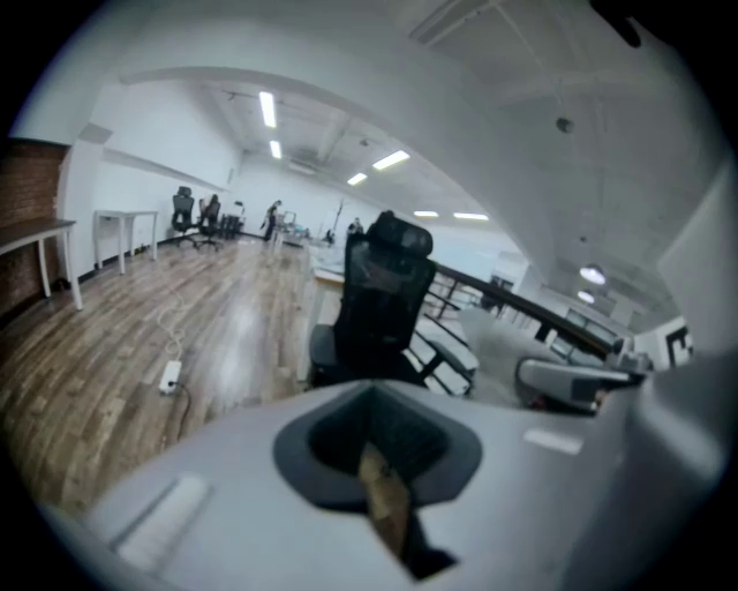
The range from the camera to the chair @ x=384, y=301 is 0.87 m.
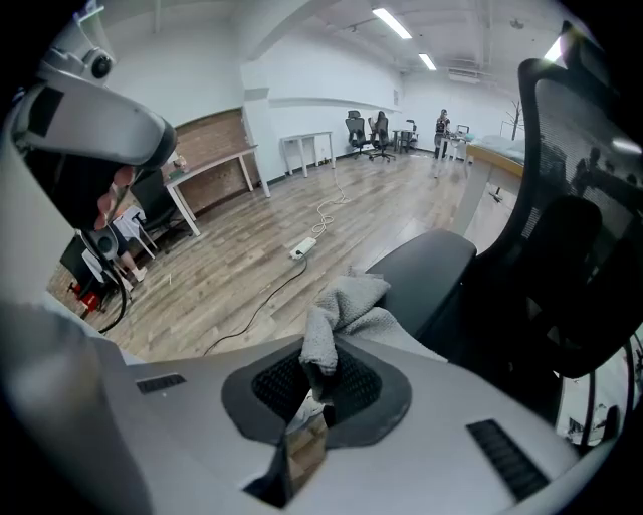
The range from the camera to the grey cloth @ x=346, y=303 is 0.11 m.
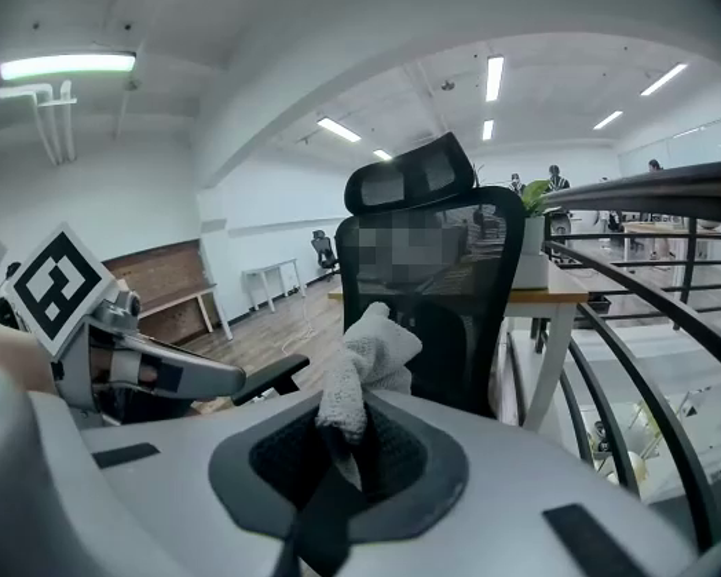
The range from the camera to the crumpled white cloth @ x=368, y=350 is 0.11 m.
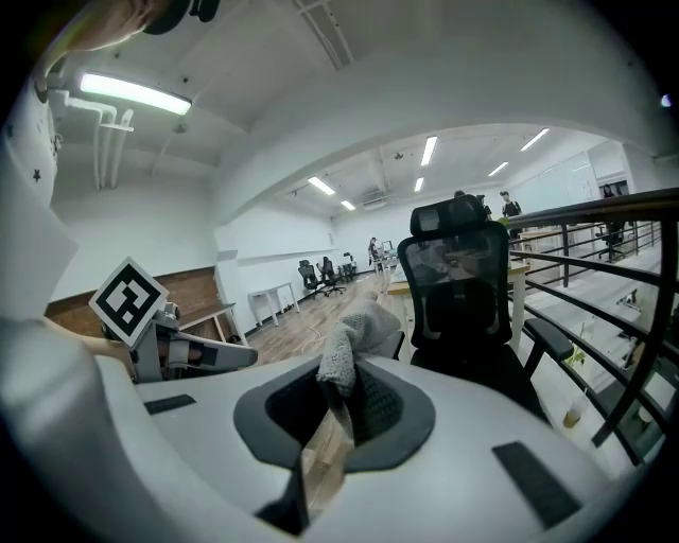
The range from the camera to point x=303, y=246 is 4.85 m.
